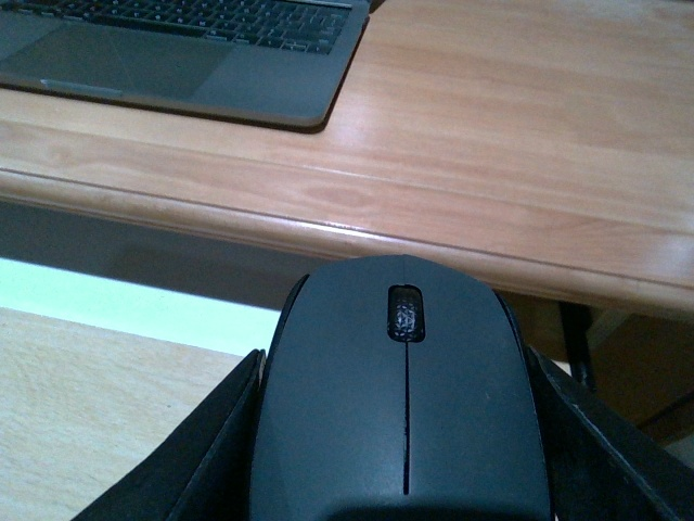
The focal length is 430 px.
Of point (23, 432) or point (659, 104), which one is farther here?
point (659, 104)

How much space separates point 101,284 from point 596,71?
35.4 centimetres

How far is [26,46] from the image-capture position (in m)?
0.28

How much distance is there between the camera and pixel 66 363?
217 millimetres

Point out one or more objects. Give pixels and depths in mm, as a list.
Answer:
- black mouse (403,413): 78 mm

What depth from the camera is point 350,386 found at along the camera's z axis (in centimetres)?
8.2

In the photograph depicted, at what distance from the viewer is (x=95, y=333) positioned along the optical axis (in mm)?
229

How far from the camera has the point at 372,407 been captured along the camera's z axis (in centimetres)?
7.9

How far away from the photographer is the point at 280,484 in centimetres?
7.2

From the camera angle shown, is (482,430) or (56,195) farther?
(56,195)

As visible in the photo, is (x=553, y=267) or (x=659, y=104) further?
(x=659, y=104)

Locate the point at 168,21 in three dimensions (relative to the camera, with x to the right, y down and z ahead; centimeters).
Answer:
(-12.9, -17.7, 30.9)

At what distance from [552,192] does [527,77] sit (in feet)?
0.40

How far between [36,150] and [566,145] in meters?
0.28

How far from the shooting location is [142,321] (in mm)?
233

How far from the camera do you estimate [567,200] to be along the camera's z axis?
0.20m

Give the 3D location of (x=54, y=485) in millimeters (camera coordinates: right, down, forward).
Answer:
(-124, 93, 181)

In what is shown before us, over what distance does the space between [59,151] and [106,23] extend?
147 millimetres
